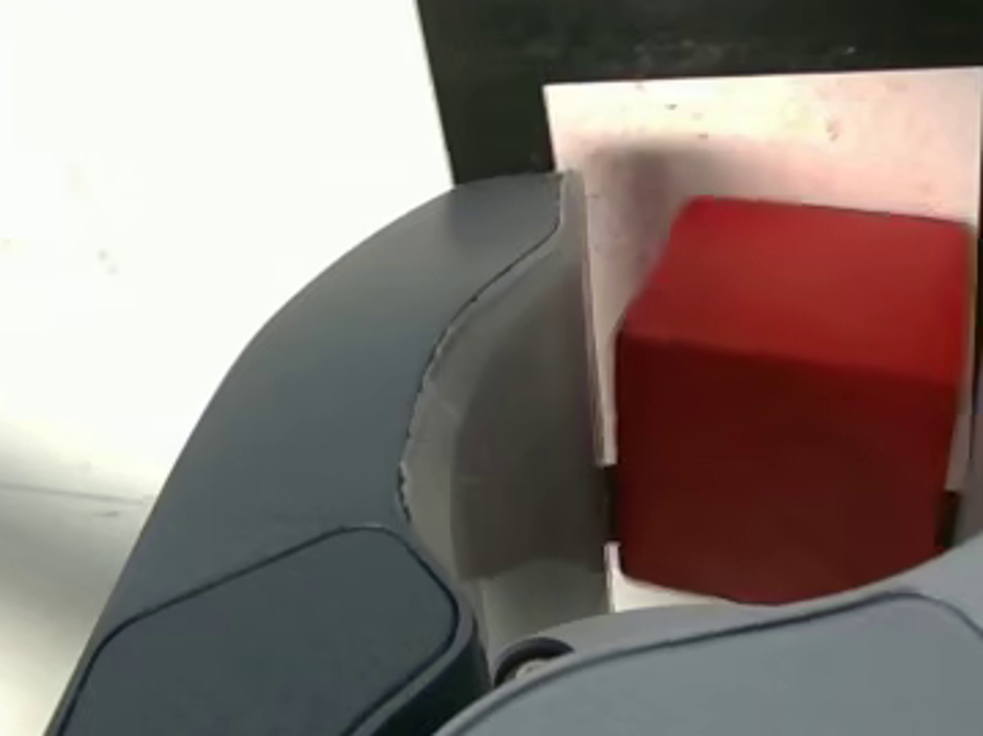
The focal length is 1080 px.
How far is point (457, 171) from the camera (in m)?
0.171
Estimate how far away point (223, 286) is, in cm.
19.9
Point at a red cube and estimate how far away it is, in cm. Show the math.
Location: (792, 336)
Opposite edges: (617, 387), (953, 422)
Size in the image = sqrt((953 - 617)**2 + (422 - 387)**2) = 338 px
True size ~ 3.9 cm
Depth = focal length * true size / size in the image = 1080 * 3.9 / 338 = 12.5 cm
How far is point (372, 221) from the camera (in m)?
0.182
